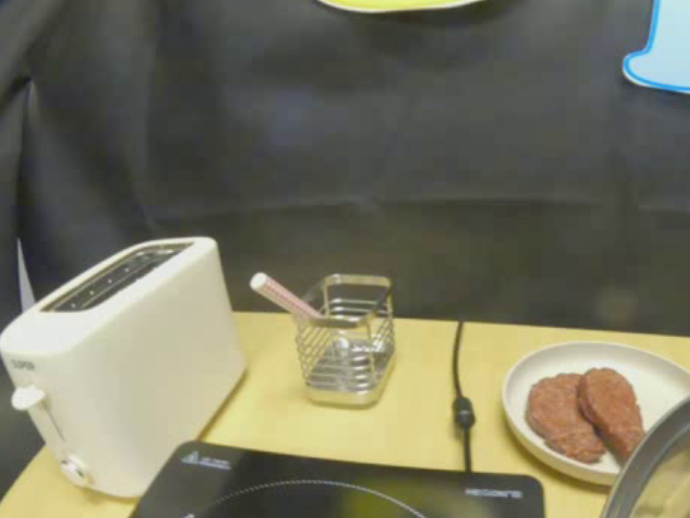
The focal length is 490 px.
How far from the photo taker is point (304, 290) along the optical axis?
28.05 inches

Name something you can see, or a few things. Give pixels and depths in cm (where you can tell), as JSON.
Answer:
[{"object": "white boxy toaster", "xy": [123, 360]}, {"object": "pale wood-grain table", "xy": [422, 400], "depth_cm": 47.0}, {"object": "wire-mesh holder", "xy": [348, 337]}]

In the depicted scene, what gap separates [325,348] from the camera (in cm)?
47.6

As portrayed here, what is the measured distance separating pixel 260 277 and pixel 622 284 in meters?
0.468

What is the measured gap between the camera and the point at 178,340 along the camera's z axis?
0.430 meters

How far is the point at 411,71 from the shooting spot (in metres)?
0.561

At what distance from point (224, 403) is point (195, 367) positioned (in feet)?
0.268

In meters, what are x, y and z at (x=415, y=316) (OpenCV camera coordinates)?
(0.101, 0.092, 0.676)

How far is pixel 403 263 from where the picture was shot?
0.653 m

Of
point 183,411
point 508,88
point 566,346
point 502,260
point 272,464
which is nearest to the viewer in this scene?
point 272,464

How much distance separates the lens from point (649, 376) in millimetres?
418

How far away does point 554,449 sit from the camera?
0.353 m

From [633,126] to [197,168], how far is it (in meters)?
0.584

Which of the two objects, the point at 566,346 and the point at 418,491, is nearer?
the point at 418,491

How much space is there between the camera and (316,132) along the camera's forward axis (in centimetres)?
62.2

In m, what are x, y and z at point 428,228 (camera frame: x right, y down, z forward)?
(0.106, -0.045, 0.627)

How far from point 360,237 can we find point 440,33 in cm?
31.7

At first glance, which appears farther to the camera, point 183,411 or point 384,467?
point 183,411
